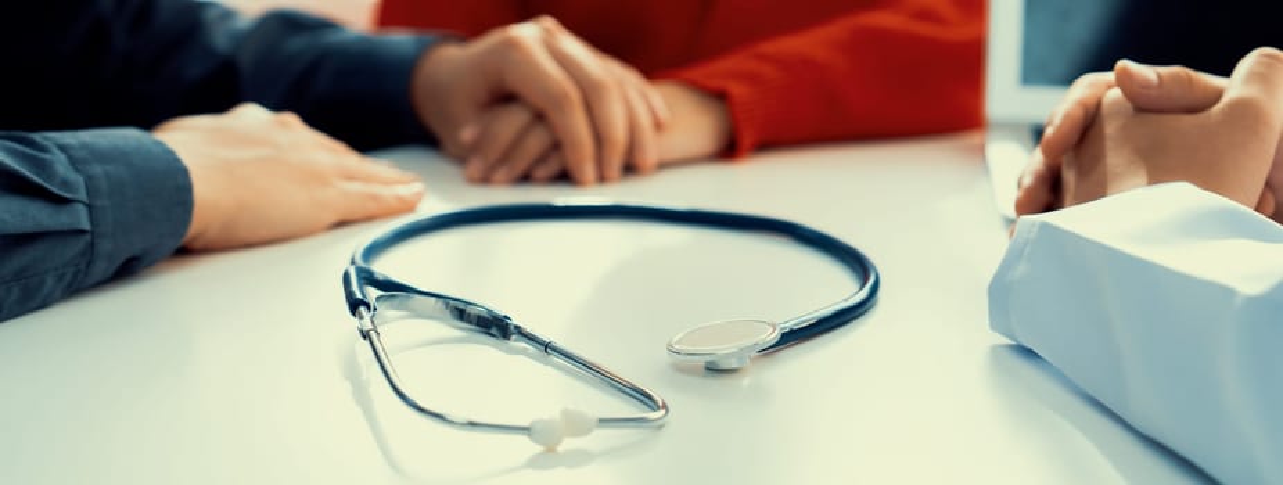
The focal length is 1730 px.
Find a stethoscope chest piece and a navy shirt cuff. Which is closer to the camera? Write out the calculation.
Stethoscope chest piece: pixel (723, 342), depth ≈ 81.6 cm
Navy shirt cuff: pixel (129, 197), depth ≈ 96.8 cm
Comparison: 81.6 < 96.8
Closer: stethoscope chest piece
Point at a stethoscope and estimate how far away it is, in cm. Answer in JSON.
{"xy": [502, 327], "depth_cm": 84.2}
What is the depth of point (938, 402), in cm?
78.5
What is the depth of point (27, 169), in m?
0.93
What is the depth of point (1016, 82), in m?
1.18
